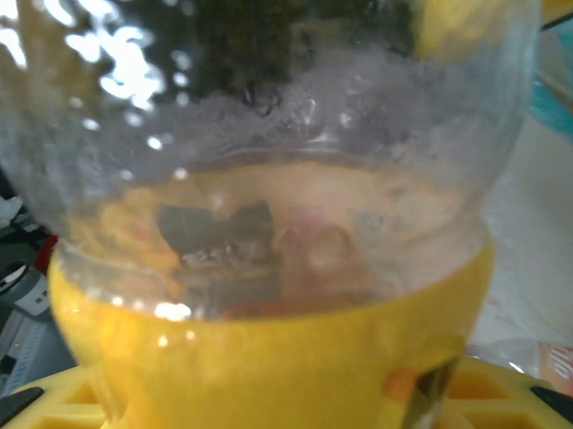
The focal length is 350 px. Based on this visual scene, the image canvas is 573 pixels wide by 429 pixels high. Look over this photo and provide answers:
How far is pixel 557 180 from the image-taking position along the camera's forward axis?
0.521 meters

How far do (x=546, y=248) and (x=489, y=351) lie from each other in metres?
0.167

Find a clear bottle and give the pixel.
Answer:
[268, 180]

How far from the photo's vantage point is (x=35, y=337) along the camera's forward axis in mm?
718

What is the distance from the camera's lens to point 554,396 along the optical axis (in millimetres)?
62

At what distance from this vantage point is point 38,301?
688mm

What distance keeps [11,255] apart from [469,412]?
1.376 m

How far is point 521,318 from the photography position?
0.407m

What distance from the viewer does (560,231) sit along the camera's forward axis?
1.520 ft

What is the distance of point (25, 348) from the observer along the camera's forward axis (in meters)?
0.706

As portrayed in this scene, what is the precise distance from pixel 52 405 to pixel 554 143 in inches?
28.29

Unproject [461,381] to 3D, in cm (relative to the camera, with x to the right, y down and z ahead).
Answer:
(3.6, 3.3, 7.1)

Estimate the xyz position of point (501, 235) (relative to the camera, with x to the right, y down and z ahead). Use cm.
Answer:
(30.2, 2.4, 49.1)

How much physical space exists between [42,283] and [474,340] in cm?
76.1

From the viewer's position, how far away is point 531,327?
396 mm
